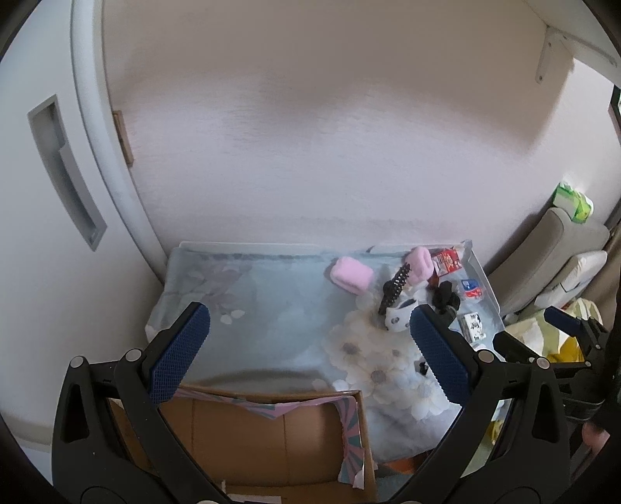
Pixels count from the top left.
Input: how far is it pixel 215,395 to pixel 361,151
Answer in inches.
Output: 14.5 in or so.
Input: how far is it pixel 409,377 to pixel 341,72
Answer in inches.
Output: 16.4 in or so.
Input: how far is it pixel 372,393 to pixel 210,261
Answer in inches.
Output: 13.4 in or so.
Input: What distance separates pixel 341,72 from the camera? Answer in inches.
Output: Depth: 8.0 in.
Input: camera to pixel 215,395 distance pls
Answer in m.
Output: 0.244 m or so.
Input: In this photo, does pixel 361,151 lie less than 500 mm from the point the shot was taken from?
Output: yep
